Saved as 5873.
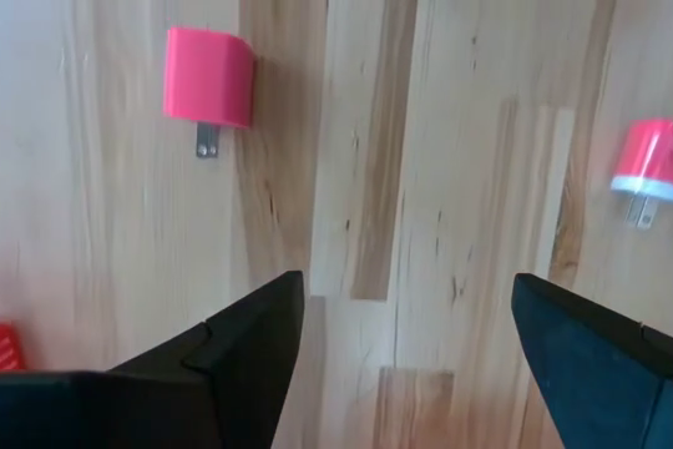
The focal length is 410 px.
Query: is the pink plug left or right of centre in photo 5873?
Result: Left.
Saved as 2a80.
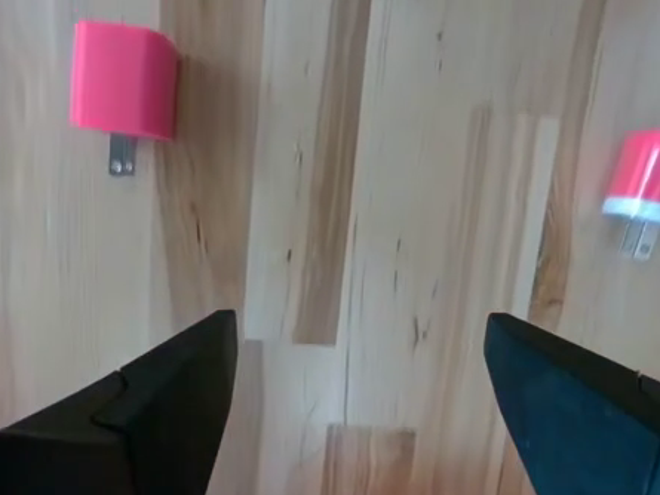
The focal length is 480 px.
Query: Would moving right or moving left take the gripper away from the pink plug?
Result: Right.
